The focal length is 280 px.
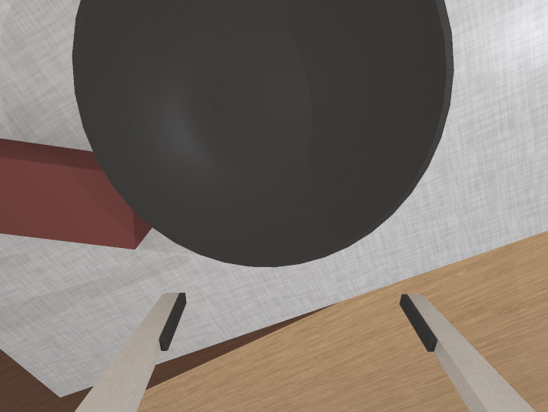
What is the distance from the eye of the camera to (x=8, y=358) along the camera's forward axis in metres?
0.260

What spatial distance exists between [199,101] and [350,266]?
6.16 inches

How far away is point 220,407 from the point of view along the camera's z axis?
168.4cm

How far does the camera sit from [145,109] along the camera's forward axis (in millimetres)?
148

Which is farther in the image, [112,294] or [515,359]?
[515,359]

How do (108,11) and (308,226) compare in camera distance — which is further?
(308,226)

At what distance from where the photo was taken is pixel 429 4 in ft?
0.360

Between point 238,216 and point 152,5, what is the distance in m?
0.110

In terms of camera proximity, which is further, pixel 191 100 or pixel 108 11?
pixel 191 100

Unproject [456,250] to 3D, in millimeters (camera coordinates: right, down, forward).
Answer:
(137, 33, 213)

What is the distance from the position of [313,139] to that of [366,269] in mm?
111

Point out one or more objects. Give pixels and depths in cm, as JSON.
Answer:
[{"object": "bowl", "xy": [264, 116], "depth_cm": 16.7}, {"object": "block", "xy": [62, 197], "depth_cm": 15.9}]

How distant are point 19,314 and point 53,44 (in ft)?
0.702

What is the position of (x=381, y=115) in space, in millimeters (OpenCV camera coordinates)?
(57, -48, 151)

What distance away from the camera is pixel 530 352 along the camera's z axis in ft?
4.972

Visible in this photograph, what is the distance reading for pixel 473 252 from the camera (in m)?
0.213

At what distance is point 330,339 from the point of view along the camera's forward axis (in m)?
1.460

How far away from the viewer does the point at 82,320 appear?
0.780 ft
